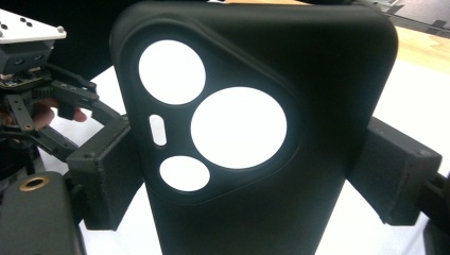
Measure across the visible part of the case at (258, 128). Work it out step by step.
Physical size ≈ 7.8 cm
Endpoints: (131, 128), (366, 128)
Size in pixels = 366 − 131 = 235 px
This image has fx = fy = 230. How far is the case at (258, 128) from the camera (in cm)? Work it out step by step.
Distance = focal length × physical size / size in pixels = 230 × 7.8 / 235 = 7.6 cm
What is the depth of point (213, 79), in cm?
6.7
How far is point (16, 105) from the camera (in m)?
0.218
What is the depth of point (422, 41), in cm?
36.7
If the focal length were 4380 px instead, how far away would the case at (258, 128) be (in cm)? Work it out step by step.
Distance = focal length × physical size / size in pixels = 4380 × 7.8 / 235 = 145.4 cm
